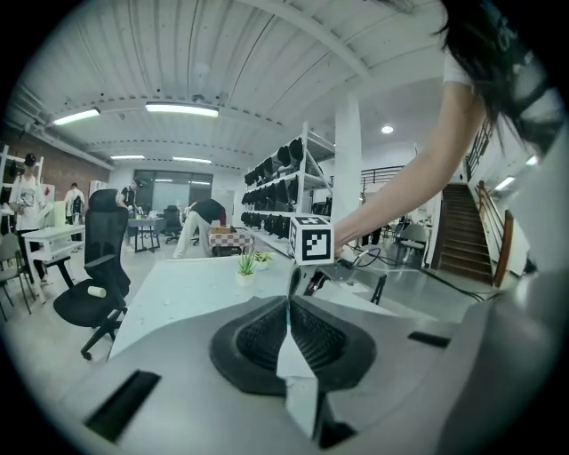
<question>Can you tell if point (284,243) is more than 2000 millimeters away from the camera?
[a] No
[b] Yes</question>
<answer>[a]</answer>
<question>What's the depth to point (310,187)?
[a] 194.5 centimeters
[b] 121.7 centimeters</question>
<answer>[a]</answer>
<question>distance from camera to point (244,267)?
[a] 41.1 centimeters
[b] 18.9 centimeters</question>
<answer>[a]</answer>
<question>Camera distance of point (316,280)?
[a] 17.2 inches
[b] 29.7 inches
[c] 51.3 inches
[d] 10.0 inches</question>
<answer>[d]</answer>
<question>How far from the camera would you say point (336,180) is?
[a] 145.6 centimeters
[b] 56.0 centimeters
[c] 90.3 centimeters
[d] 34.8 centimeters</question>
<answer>[a]</answer>
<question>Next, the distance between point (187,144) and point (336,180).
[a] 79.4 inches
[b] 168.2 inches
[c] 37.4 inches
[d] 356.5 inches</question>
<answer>[b]</answer>
